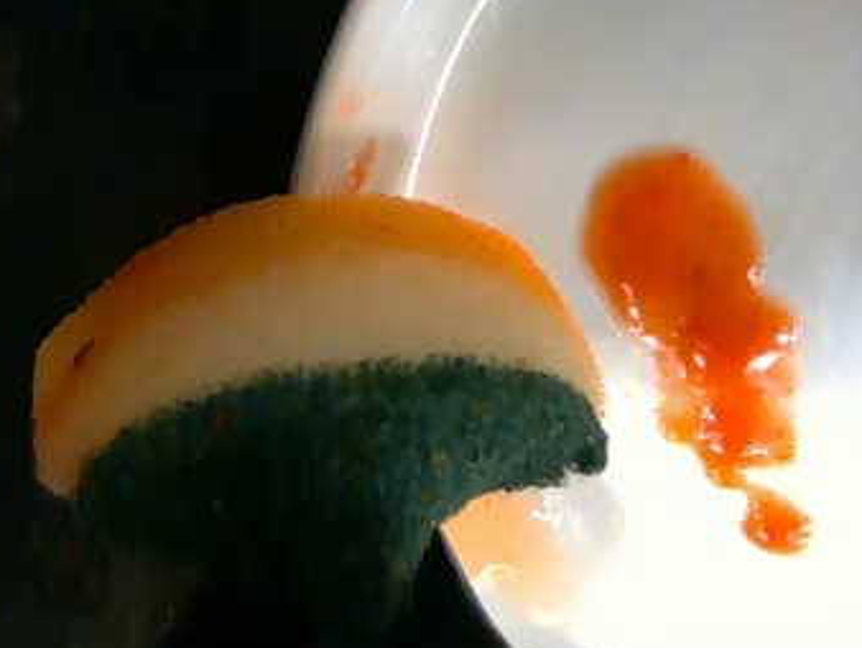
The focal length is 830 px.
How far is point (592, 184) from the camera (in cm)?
10.2
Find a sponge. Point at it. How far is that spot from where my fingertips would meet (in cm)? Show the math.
Where the fingertips would meet: pixel (334, 499), depth ≈ 9.5 cm
Sponge: pixel (320, 373), depth ≈ 7.4 cm
Forward = object depth - fingertip depth = 7.4 - 9.5 = -2.1 cm
Right of the fingertips ≈ -0.1 cm
Down from the fingertips ≈ -1.9 cm
Straight-line distance = √(forward² + right² + down²) = √((-2.1)² + (-0.1)² + (-1.9)²) = 2.8 cm
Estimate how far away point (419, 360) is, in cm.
7.6
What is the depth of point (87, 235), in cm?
10.3
